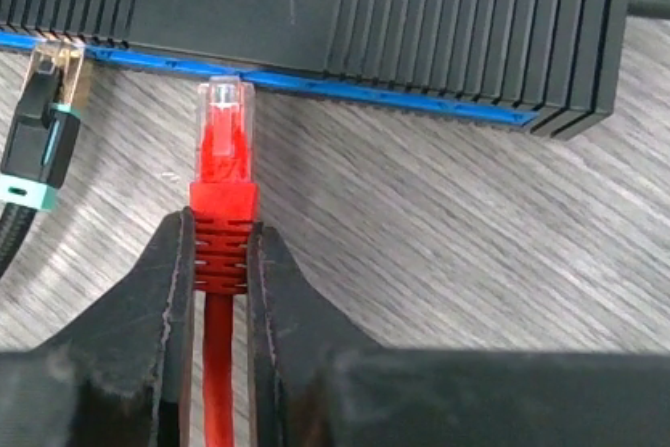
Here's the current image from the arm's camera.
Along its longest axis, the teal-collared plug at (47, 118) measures 0.04 metres.
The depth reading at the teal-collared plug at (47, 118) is 0.15 metres.
